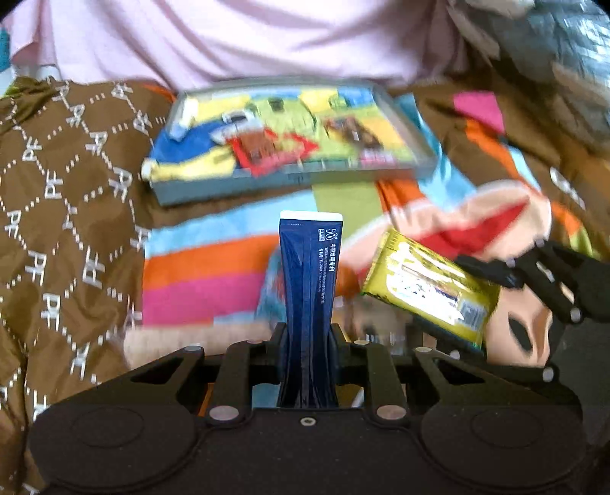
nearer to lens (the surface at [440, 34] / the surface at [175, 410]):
The surface at [175, 410]
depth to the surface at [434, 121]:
36.8 centimeters
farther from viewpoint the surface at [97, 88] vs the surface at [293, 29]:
The surface at [293, 29]
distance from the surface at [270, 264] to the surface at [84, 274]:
18.9 centimeters
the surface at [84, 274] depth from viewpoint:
20.7 centimeters
